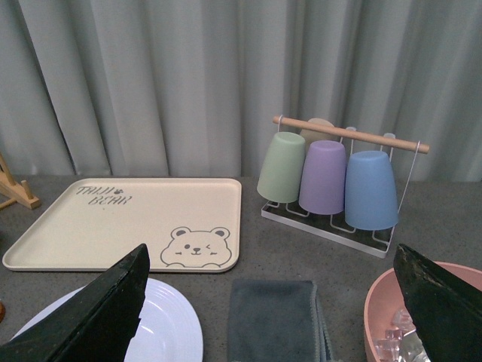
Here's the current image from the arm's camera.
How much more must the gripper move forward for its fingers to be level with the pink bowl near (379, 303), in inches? 5.6
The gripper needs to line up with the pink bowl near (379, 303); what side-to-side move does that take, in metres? right 0.142
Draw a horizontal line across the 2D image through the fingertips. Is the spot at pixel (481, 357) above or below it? Below.
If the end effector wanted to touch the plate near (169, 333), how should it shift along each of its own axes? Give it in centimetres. left 9.4, then down 26.1, then forward 14.2
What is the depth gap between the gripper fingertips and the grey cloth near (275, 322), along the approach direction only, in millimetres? 160
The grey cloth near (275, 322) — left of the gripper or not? No.
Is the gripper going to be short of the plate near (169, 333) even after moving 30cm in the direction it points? No.
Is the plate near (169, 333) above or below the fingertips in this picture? Below.
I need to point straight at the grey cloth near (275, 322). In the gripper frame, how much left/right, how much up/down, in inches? right 1.3, then down 10.4
